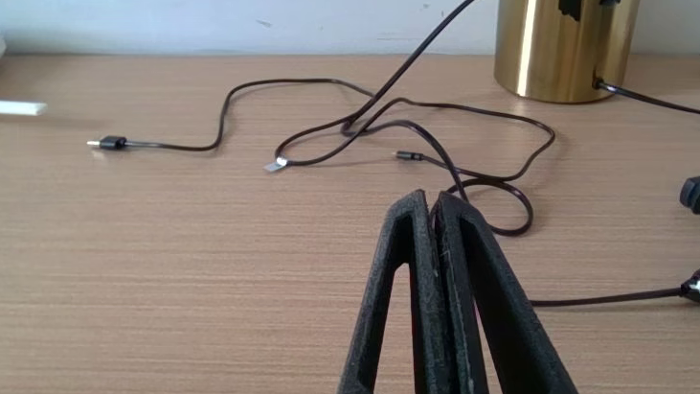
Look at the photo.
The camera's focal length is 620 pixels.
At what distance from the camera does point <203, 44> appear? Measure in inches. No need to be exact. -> 27
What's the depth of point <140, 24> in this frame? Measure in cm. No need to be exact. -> 68
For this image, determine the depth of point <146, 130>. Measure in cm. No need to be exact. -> 55
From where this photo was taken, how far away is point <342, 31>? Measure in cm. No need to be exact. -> 66
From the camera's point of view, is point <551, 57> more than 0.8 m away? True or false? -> false
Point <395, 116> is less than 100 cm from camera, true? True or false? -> true
